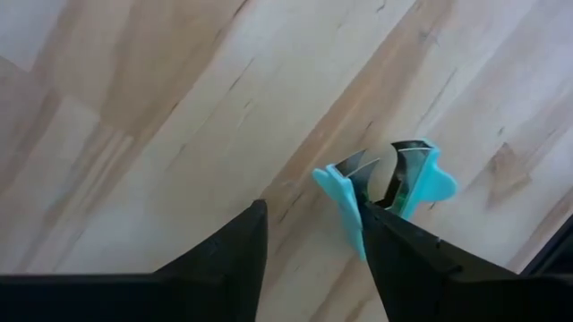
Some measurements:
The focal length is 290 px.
The estimated distance from pixel (448, 105) to the table at (162, 117) is 12.8 cm.
The estimated distance from pixel (275, 165) to pixel (106, 283) is 9.9 cm.
The estimated distance from pixel (154, 213) to pixel (195, 146) is 3.1 cm.
